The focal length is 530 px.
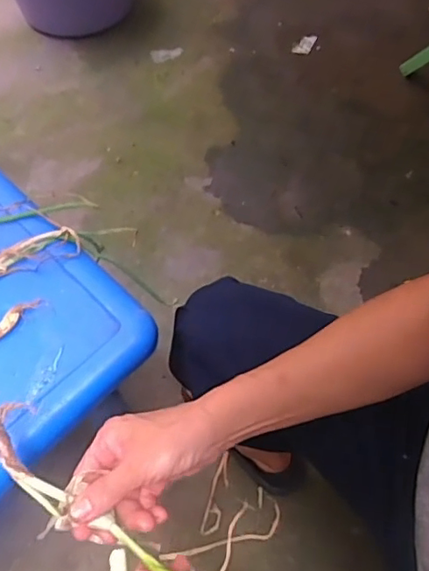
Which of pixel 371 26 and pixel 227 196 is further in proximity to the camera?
pixel 371 26

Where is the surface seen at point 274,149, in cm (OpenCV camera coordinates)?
(14.7, -33.5, 125.1)

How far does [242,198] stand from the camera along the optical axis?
1.209 m

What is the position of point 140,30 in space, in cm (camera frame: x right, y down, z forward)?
(-21.7, -75.2, 150.5)

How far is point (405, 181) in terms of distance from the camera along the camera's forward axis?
1193 mm

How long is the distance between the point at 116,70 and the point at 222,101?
348mm

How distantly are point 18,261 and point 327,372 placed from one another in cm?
37.5

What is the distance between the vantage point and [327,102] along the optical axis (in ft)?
4.559

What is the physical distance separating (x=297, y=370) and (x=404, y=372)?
90mm

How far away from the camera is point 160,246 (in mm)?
1171

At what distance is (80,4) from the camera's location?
1424 mm

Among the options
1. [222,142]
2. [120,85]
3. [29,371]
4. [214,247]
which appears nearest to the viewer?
[29,371]

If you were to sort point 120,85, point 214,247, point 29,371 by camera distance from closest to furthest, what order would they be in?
1. point 29,371
2. point 214,247
3. point 120,85

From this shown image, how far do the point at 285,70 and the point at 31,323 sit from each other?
3.747 ft

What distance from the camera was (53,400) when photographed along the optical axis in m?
0.548

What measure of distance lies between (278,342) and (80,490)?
260 mm

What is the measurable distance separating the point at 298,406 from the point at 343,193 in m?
0.854

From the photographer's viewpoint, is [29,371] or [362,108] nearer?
[29,371]

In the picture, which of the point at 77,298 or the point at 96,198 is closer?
the point at 77,298

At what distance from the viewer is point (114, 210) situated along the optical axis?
122.2 cm

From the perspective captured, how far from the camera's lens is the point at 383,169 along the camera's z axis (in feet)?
3.991

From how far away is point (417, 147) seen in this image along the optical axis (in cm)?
123.5

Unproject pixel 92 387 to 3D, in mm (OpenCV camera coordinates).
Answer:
(-121, 101, 557)
